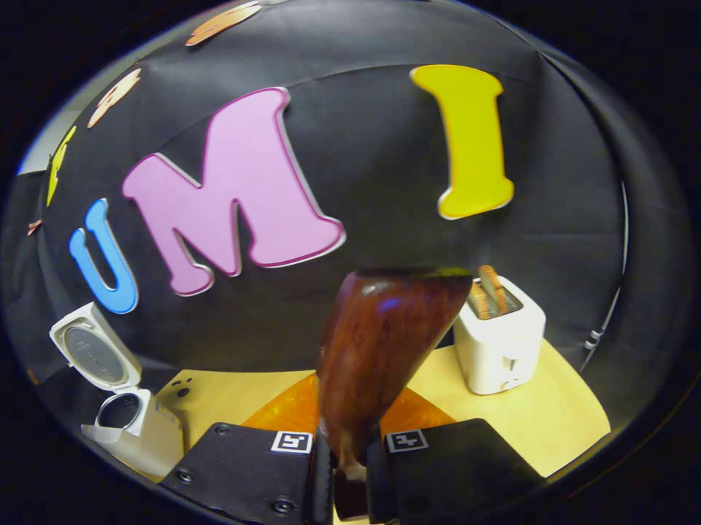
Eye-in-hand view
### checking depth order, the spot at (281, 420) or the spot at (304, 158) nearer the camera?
spot at (281, 420)

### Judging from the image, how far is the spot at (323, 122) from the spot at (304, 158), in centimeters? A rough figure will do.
7

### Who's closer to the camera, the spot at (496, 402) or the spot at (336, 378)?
spot at (336, 378)

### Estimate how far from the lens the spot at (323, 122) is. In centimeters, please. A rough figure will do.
27

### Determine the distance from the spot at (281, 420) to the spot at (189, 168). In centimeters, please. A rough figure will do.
39

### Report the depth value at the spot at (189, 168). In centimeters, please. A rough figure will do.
28

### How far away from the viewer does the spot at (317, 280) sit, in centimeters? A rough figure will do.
39

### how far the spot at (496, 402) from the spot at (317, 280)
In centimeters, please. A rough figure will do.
41

